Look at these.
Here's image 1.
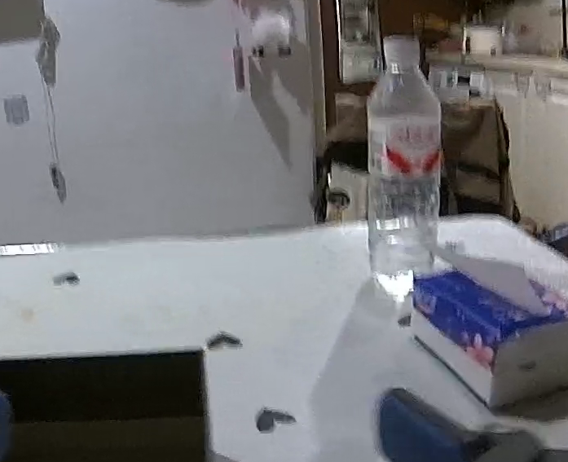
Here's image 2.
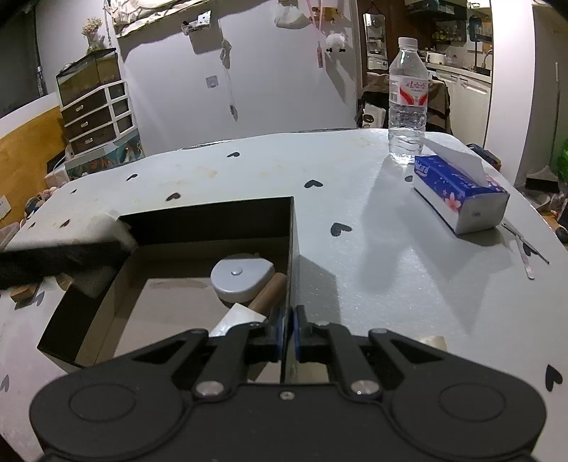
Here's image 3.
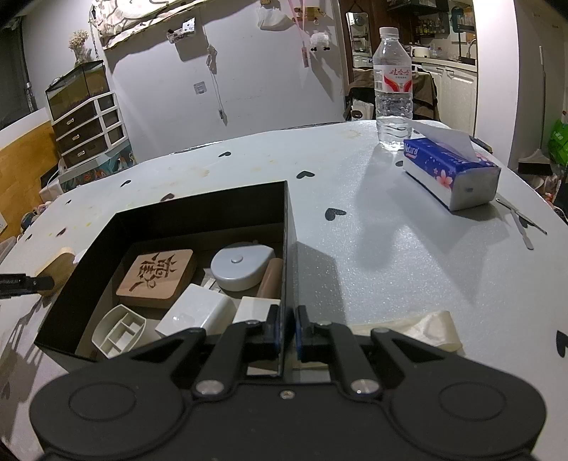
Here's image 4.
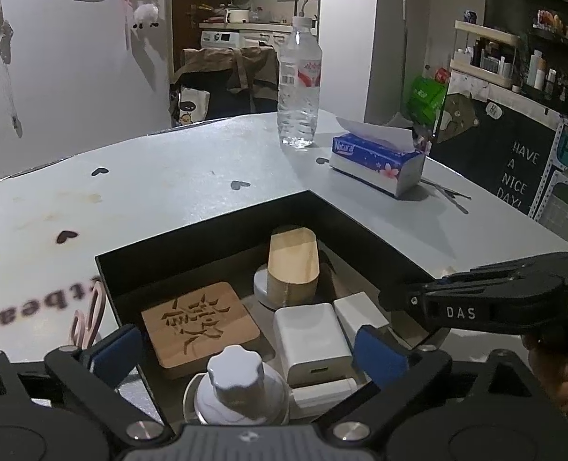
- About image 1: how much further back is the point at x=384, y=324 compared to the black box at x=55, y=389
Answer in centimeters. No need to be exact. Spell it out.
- Nineteen centimetres.
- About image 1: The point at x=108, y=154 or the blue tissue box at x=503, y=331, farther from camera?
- The point at x=108, y=154.
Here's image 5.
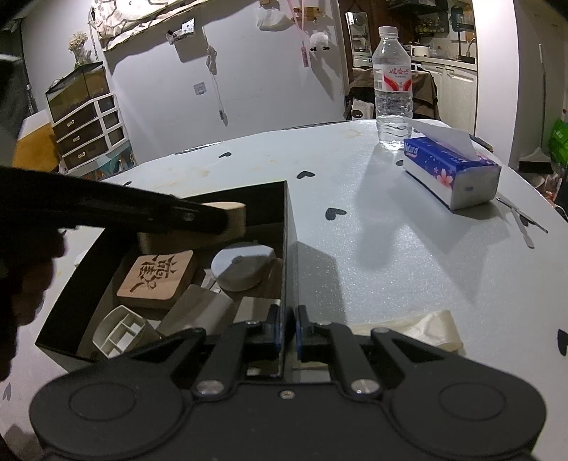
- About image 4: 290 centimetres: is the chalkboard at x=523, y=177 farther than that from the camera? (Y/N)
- N.
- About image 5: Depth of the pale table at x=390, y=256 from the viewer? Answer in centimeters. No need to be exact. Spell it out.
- Twenty-three centimetres.
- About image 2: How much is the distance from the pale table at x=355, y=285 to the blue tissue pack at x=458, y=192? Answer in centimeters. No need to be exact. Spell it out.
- Sixteen centimetres.
